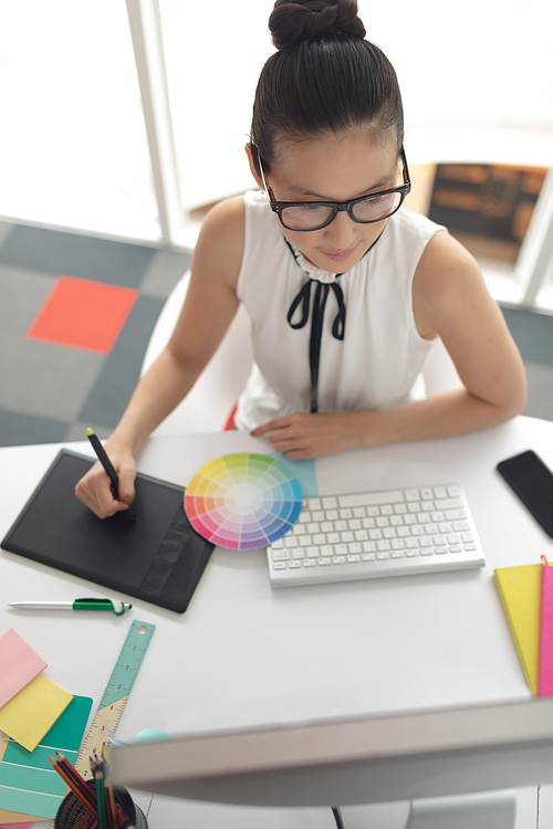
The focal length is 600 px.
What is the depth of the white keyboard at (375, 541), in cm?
92.3
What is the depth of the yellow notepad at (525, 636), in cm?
86.2
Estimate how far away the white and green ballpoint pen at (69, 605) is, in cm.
87.8
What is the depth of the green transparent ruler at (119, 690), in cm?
80.5
